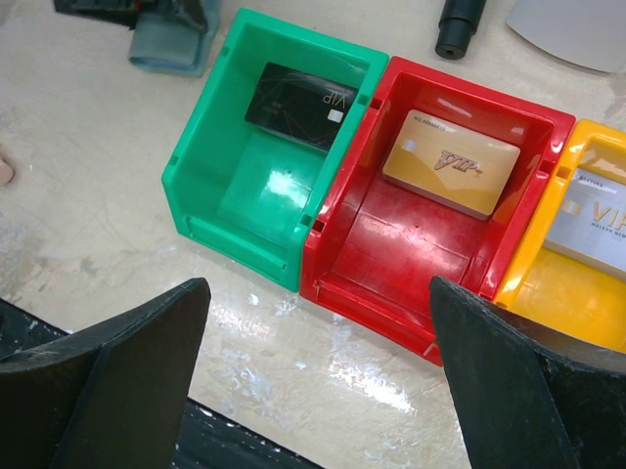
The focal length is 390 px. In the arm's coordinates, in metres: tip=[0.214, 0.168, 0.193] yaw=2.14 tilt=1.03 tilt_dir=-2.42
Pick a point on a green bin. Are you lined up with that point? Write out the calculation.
Green bin: at (246, 188)
Spot straight below the gripper: (369, 290)
Gap right in the image ≈ -0.112 m
Gap up in the image ≈ 0.093 m
Image right, in the arm's axes = (cos(yaw), sin(yaw)) = (cos(2.14), sin(2.14)) = (-0.539, 0.842)
Image up, in the arm's axes = (-sin(yaw), cos(yaw)) = (-0.842, -0.539)
Move = gap right × image right + gap up × image up = -0.112 × (-0.539, 0.842) + 0.093 × (-0.842, -0.539) = (-0.018, -0.144) m
Goal = tip + move = (0.214, 0.168) + (-0.018, -0.144) = (0.196, 0.024) m
Length of the move = √((-0.018)² + (-0.144)²) = 0.145 m
Lined up (within 0.02 m)? 0.145 ≥ 0.02, so no
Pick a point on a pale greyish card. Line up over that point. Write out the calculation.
Pale greyish card: at (588, 232)
Spot straight below the gripper: (369, 290)
Gap right in the image ≈ 0.154 m
Gap up in the image ≈ 0.039 m
Image right, in the arm's axes = (cos(yaw), sin(yaw)) = (cos(2.14), sin(2.14)) = (-0.539, 0.842)
Image up, in the arm's axes = (-sin(yaw), cos(yaw)) = (-0.842, -0.539)
Move = gap right × image right + gap up × image up = 0.154 × (-0.539, 0.842) + 0.039 × (-0.842, -0.539) = (-0.116, 0.109) m
Goal = tip + move = (0.214, 0.168) + (-0.116, 0.109) = (0.098, 0.277) m
Length of the move = √((-0.116)² + 0.109²) = 0.159 m
Lined up to begin with (within 0.02 m)? 0.159 ≥ 0.02, so no
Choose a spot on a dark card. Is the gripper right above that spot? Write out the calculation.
Dark card: at (303, 106)
Spot straight below the gripper: (369, 290)
Gap right in the image ≈ -0.048 m
Gap up in the image ≈ 0.148 m
Image right, in the arm's axes = (cos(yaw), sin(yaw)) = (cos(2.14), sin(2.14)) = (-0.539, 0.842)
Image up, in the arm's axes = (-sin(yaw), cos(yaw)) = (-0.842, -0.539)
Move = gap right × image right + gap up × image up = -0.048 × (-0.539, 0.842) + 0.148 × (-0.842, -0.539) = (-0.099, -0.120) m
Goal = tip + move = (0.214, 0.168) + (-0.099, -0.120) = (0.115, 0.048) m
Length of the move = √((-0.099)² + (-0.120)²) = 0.156 m
Lined up (within 0.02 m)? 0.156 ≥ 0.02, so no
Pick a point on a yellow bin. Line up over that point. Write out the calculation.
Yellow bin: at (551, 288)
Spot straight below the gripper: (369, 290)
Gap right in the image ≈ 0.137 m
Gap up in the image ≈ 0.001 m
Image right, in the arm's axes = (cos(yaw), sin(yaw)) = (cos(2.14), sin(2.14)) = (-0.539, 0.842)
Image up, in the arm's axes = (-sin(yaw), cos(yaw)) = (-0.842, -0.539)
Move = gap right × image right + gap up × image up = 0.137 × (-0.539, 0.842) + 0.001 × (-0.842, -0.539) = (-0.075, 0.115) m
Goal = tip + move = (0.214, 0.168) + (-0.075, 0.115) = (0.139, 0.283) m
Length of the move = √((-0.075)² + 0.115²) = 0.137 m
Lined up to begin with (within 0.02 m)? 0.137 ≥ 0.02, so no
